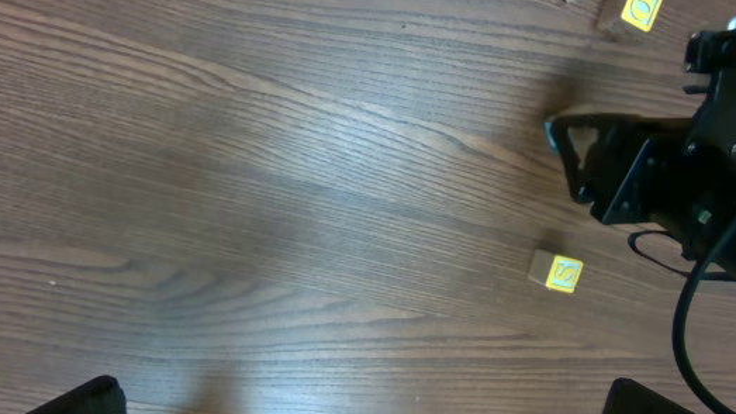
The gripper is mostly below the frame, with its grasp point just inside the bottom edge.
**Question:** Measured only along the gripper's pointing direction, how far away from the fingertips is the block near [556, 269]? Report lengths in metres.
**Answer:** 0.275

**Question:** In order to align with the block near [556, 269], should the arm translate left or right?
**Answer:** right

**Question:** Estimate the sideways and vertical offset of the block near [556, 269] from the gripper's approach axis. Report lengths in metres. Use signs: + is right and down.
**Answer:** 0.174, 0.124

